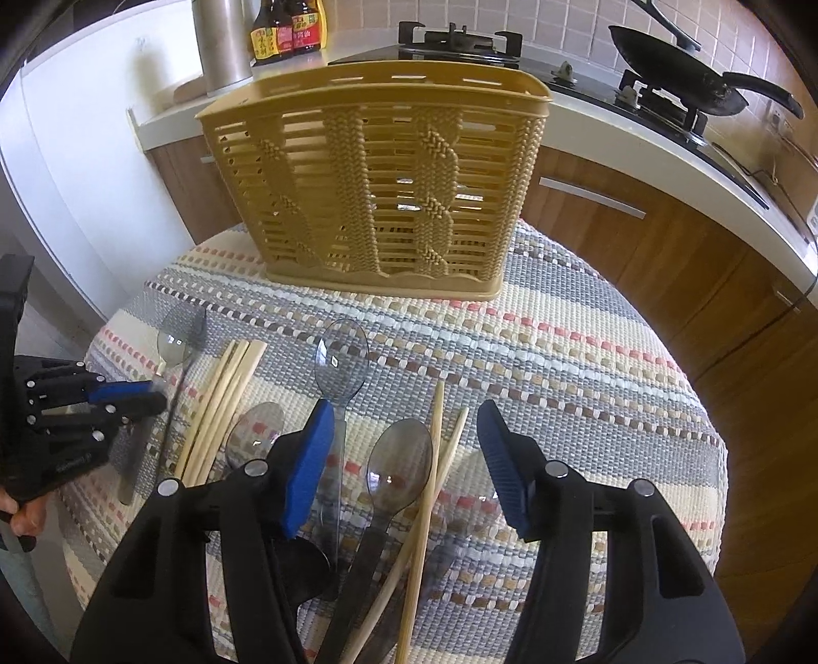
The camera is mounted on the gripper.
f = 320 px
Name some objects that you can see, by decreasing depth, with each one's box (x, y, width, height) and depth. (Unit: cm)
metal spoon: [118, 302, 88, 203]; 20.8 cm
metal spoon: [315, 319, 54, 262]; 19.4 cm
wooden chopstick: [193, 340, 74, 146]; 17.5 cm
metal spoon: [224, 401, 61, 74]; 16.8 cm
wooden chopstick: [174, 340, 62, 140]; 16.5 cm
metal spoon: [314, 419, 119, 245]; 15.9 cm
wooden chopstick: [183, 340, 66, 147]; 15.4 cm
yellow plastic basket: [197, 61, 354, 238]; 14.0 cm

